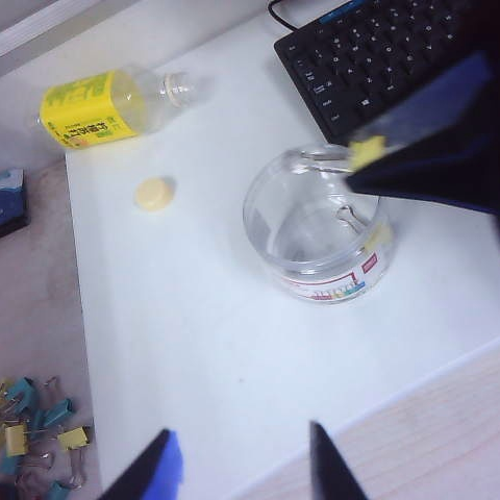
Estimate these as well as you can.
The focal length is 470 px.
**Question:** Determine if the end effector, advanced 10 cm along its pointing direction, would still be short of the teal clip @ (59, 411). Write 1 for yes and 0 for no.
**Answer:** 1

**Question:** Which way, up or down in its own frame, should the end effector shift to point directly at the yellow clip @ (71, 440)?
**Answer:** down

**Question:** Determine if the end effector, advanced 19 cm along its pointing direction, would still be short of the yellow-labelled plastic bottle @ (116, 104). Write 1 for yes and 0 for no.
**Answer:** 1

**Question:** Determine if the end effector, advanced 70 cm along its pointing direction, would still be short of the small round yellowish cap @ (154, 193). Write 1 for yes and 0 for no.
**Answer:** 0

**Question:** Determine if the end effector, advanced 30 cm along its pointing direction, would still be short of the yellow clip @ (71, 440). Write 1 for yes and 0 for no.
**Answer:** 0

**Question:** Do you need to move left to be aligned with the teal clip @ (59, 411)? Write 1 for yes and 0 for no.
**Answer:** 1

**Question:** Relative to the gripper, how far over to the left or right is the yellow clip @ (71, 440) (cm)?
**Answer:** left 18.6

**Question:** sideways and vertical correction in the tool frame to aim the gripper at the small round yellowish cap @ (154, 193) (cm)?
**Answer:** left 12.2, then down 9.0

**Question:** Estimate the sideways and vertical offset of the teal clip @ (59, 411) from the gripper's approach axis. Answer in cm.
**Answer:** left 20.4, then down 26.1

